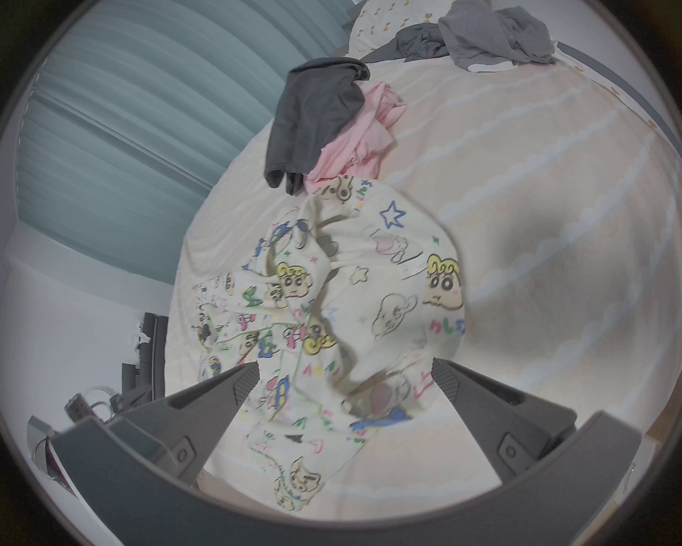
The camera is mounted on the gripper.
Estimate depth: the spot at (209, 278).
approximately 47 centimetres
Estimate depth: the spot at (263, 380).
approximately 23 centimetres
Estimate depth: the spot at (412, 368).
approximately 13 centimetres
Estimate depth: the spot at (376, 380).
approximately 14 centimetres
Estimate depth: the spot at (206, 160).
approximately 104 centimetres
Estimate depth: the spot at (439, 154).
approximately 17 centimetres
